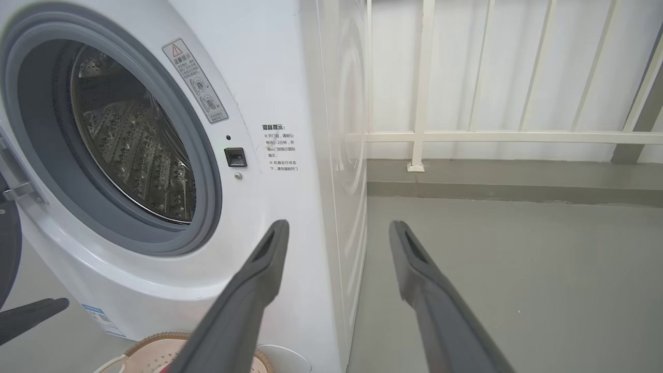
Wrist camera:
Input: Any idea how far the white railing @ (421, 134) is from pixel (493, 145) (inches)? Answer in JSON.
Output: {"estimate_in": 15.7}
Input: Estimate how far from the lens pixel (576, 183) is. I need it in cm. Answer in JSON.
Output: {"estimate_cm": 97.8}
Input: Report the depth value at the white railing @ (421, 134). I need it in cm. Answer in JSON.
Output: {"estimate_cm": 110.3}
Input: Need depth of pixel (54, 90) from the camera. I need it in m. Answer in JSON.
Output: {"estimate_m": 0.367}
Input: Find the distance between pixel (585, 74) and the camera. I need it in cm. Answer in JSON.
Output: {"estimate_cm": 93.0}
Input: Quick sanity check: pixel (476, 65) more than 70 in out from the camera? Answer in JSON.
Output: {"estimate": false}
